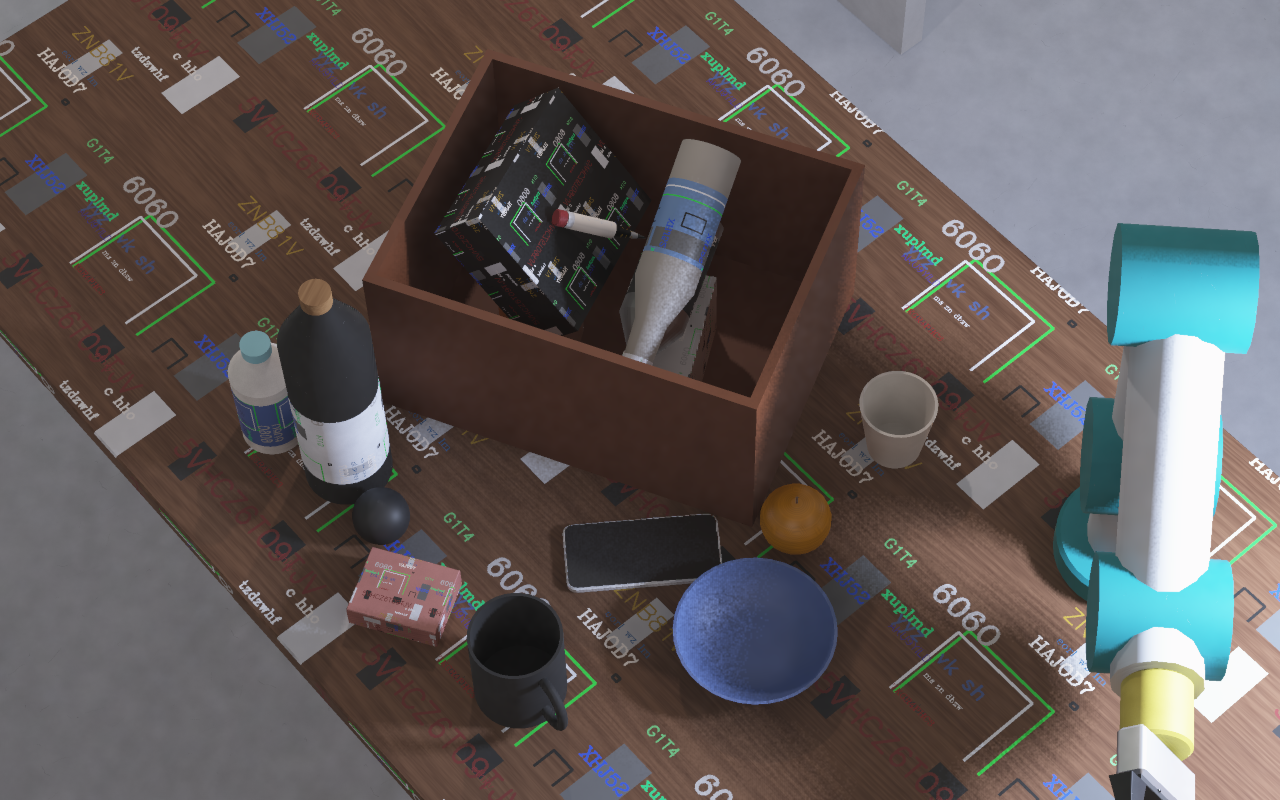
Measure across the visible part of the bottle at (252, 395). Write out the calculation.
True span ~ 5.2 cm
Endpoints: (234, 399), (285, 388)
Apparent span = sqrt((285 - 234)**2 + (399 - 388)**2) = 52 px
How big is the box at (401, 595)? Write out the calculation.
True span ~ 9.5 cm
Endpoints: (357, 583), (451, 609)
Apparent span = sqrt((451 - 357)**2 + (609 - 583)**2) = 98 px
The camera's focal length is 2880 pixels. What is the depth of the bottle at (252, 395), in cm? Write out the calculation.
Depth = focal length * true span / apparent span = 2880 * 5.2 / 52 = 288.0 cm
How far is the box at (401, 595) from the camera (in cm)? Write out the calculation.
Depth = focal length * true span / apparent span = 2880 * 9.5 / 98 = 279.2 cm
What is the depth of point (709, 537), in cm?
282.6
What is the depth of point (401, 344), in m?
2.810
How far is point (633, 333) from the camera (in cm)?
274.3
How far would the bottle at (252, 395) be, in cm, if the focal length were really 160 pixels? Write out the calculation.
Depth = focal length * true span / apparent span = 160 * 5.2 / 52 = 16.0 cm
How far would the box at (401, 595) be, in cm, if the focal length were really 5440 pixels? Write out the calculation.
Depth = focal length * true span / apparent span = 5440 * 9.5 / 98 = 527.3 cm
